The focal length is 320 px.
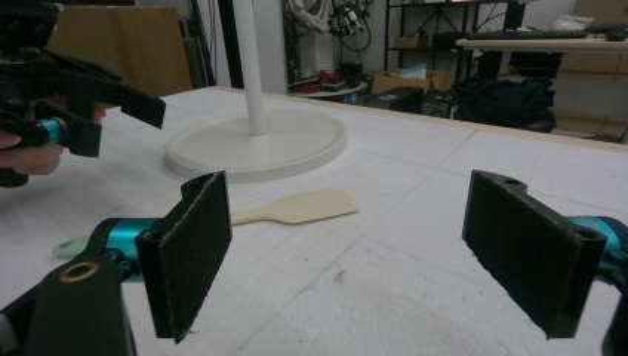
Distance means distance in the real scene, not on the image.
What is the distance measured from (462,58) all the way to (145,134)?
2968 millimetres

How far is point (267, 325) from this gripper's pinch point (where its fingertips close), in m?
0.087

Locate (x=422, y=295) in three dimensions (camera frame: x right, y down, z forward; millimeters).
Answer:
(57, 62, 169)

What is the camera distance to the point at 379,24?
330.6cm

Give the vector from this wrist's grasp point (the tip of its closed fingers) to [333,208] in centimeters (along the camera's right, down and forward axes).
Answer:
(0.7, 1.7, 13.7)

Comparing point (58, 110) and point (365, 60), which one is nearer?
point (58, 110)

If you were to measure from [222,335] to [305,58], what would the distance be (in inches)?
137.45

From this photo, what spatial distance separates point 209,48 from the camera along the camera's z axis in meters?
1.567

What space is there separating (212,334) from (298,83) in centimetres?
307.2

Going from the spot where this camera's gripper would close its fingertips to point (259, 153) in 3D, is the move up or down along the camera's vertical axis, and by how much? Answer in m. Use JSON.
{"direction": "up", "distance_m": 0.031}

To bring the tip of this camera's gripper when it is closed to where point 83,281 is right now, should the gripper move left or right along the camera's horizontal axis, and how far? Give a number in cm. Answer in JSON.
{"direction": "left", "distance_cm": 4.9}

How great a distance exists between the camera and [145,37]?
1.744 meters

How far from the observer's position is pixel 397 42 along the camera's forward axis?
3.072 metres

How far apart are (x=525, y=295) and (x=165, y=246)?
0.083m

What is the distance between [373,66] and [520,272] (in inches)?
147.42

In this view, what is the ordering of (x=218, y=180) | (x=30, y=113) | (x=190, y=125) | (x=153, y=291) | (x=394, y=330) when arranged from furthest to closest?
(x=190, y=125) → (x=30, y=113) → (x=394, y=330) → (x=218, y=180) → (x=153, y=291)

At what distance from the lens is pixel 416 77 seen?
2.616m

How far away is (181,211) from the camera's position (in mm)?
76

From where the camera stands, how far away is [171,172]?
32.8 centimetres

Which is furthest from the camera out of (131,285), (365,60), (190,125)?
(365,60)

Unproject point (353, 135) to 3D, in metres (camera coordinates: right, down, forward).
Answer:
(0.048, -0.050, 0.391)

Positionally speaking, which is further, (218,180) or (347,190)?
(347,190)

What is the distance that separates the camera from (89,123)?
0.639 ft

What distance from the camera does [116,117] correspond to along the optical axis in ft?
1.783

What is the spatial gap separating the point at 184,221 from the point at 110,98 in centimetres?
24.3

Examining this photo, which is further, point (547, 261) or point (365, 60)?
point (365, 60)

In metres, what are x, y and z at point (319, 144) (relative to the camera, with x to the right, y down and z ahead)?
(0.006, -0.034, 0.340)
